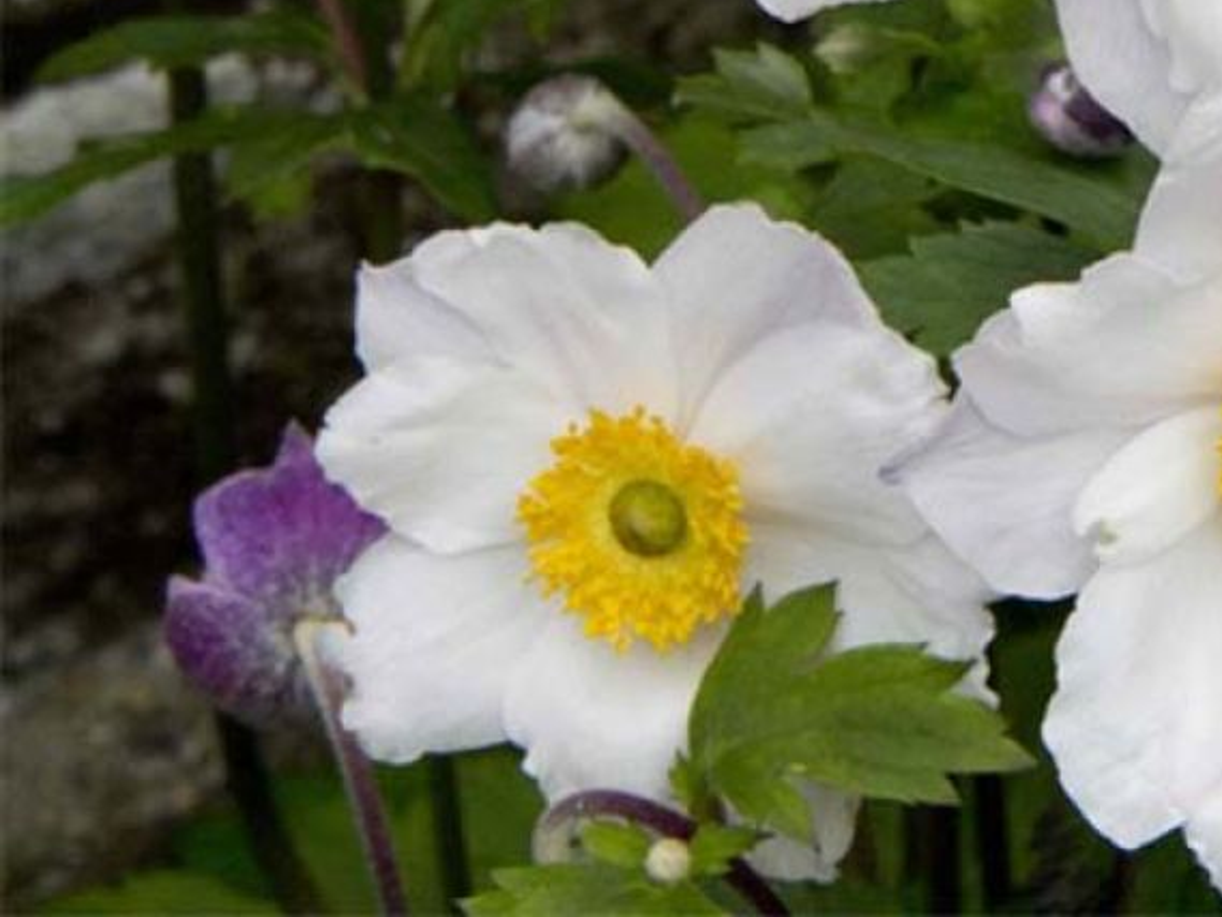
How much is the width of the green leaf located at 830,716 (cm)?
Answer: Looks like 2.8 cm.
